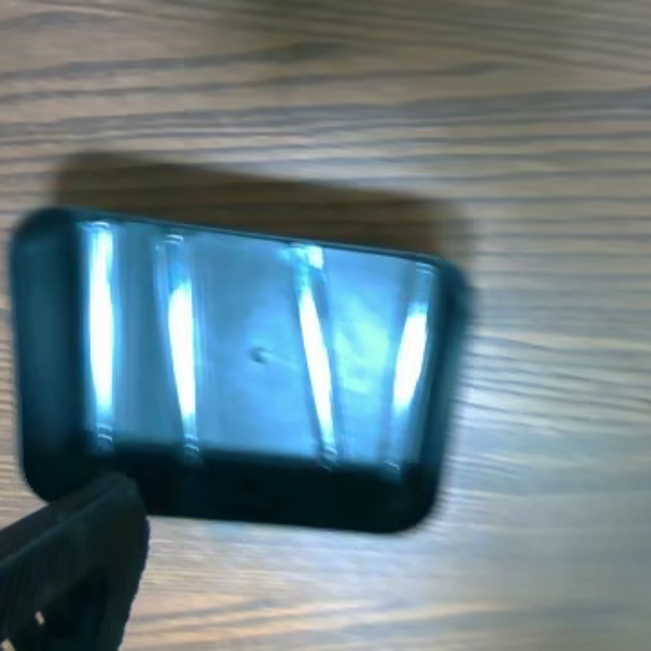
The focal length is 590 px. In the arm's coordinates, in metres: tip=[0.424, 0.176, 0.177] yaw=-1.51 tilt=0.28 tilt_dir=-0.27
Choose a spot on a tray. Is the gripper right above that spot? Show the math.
Tray: pixel (245, 369)
Going straight down, the gripper lands at: (382, 303)
Gap right in the picture ≈ -0.065 m
Gap up in the picture ≈ -0.033 m
Picture right, in the arm's axes = (cos(yaw), sin(yaw)) = (cos(-1.51), sin(-1.51)) = (0.061, -0.998)
Picture up, in the arm's axes = (-sin(yaw), cos(yaw)) = (0.998, 0.061)
Move = gap right * picture right + gap up * picture up = -0.065 * (0.061, -0.998) + (-0.033) * (0.998, 0.061) = (-0.037, 0.063) m
Target = tip + move = (0.424, 0.176) + (-0.037, 0.063) = (0.387, 0.239) m
Length of the move = sqrt((-0.037)^2 + 0.063^2) = 0.073 m
Lined up (within 0.02 m)? 0.073 >= 0.02, so no
